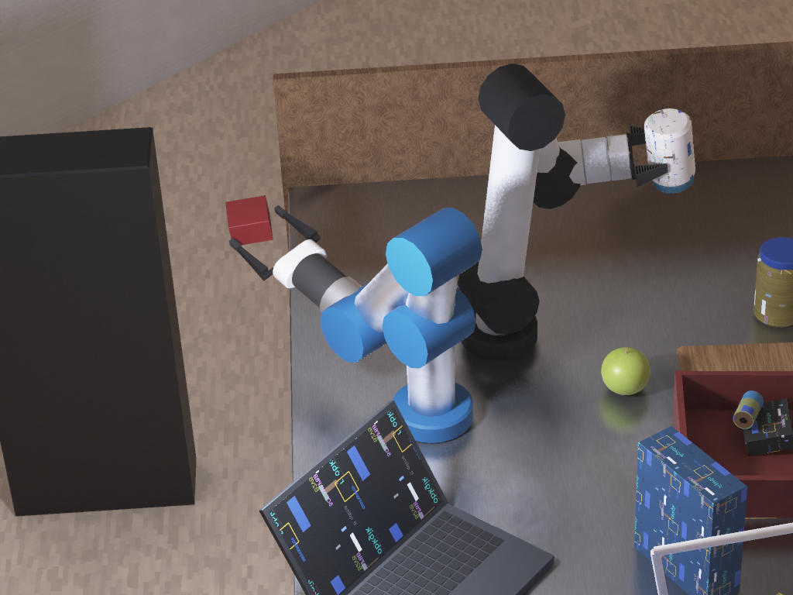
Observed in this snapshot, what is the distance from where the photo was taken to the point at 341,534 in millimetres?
2967

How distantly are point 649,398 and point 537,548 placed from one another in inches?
16.06

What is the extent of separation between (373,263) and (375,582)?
82.3 cm

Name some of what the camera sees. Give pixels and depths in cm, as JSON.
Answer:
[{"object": "jar", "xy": [671, 149], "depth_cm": 332.7}, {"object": "block", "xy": [249, 220], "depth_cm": 339.4}]

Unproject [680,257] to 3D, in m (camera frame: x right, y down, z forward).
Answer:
(0.503, -0.071, 3.621)

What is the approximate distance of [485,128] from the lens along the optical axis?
380.6cm

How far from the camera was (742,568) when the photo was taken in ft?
9.793

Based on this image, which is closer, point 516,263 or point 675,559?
point 675,559

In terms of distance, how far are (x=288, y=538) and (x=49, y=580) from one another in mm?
1236

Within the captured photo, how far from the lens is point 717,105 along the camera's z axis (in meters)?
3.801

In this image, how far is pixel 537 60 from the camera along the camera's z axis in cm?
373.4

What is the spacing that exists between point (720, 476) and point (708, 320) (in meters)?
0.665

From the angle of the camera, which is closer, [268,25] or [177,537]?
[177,537]

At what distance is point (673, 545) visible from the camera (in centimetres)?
250.2

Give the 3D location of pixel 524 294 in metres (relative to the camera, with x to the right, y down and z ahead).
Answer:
(0.210, -0.006, 3.350)

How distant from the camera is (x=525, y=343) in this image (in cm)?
339.9

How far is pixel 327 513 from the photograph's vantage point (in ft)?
9.699

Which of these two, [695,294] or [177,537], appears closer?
[695,294]
